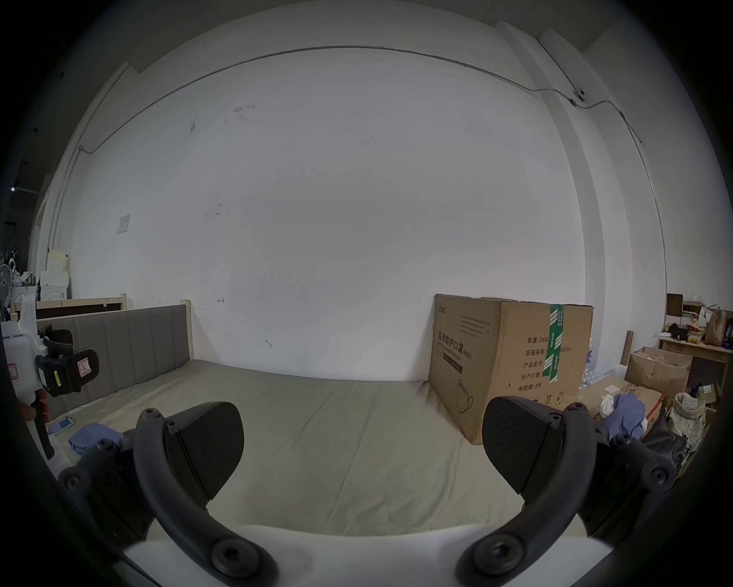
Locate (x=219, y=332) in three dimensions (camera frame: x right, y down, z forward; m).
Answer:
(-0.796, 0.208, 0.994)

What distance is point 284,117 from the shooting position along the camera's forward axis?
0.907 m

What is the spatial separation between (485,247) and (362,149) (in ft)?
2.412

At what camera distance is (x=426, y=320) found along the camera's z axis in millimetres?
911

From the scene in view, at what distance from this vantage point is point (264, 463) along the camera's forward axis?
15.96 inches

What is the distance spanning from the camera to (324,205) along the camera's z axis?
0.916 meters

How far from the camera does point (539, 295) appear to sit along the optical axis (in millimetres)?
861

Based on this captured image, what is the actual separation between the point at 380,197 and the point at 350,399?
0.851 meters

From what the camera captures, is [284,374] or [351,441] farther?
[284,374]

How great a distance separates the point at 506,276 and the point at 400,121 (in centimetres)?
92.1

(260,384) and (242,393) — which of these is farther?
(260,384)

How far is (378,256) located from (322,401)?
628 mm

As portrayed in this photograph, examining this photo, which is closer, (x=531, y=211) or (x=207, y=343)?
(x=531, y=211)

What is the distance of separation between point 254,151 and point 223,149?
27.9 centimetres

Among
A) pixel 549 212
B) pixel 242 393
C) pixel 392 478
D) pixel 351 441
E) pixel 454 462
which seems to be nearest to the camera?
pixel 392 478

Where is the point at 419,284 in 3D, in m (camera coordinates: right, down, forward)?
(0.224, -0.043, 0.905)

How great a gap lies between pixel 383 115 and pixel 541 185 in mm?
924

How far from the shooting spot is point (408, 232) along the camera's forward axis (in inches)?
35.31

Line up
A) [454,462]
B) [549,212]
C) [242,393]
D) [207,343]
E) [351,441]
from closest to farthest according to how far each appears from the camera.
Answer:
1. [454,462]
2. [351,441]
3. [242,393]
4. [549,212]
5. [207,343]

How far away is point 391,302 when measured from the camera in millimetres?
918

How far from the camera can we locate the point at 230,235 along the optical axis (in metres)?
0.960

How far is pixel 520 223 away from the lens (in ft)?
2.794

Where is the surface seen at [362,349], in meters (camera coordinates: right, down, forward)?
(-0.018, 0.245, 0.937)
